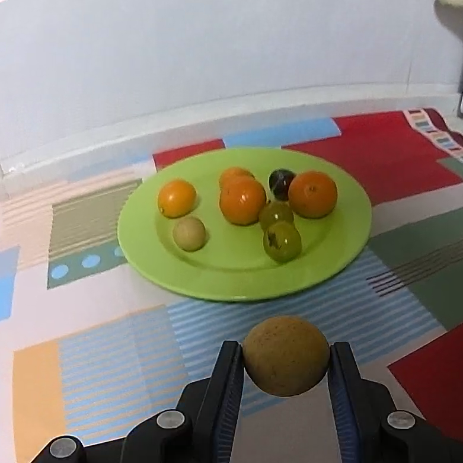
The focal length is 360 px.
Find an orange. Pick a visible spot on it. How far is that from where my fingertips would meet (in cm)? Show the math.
Where the fingertips would meet: pixel (284, 354), depth ~ 13.1 cm
Orange: pixel (313, 192), depth ~ 29.4 cm
Forward = object depth - fingertip depth = 29.4 - 13.1 = 16.3 cm
Right of the fingertips ~ 2.4 cm
Down from the fingertips ~ -8.9 cm
Distance = sqrt(forward**2 + right**2 + down**2) = sqrt(16.3**2 + 2.4**2 + (-8.9)**2) = 18.7 cm
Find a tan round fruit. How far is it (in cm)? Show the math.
Position in the image: (284, 350)
Edges: (244, 361), (329, 351)
Size in pixels = sqrt((329 - 244)**2 + (361 - 351)**2) = 86 px
Actual size ~ 2.6 cm
Distance from the camera = focal length * actual size / size in pixels = 360 * 2.6 / 86 = 10.9 cm
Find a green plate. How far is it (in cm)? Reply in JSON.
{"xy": [231, 267], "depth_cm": 26.8}
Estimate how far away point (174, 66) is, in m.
0.354
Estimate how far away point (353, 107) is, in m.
0.475
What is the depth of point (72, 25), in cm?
27.0
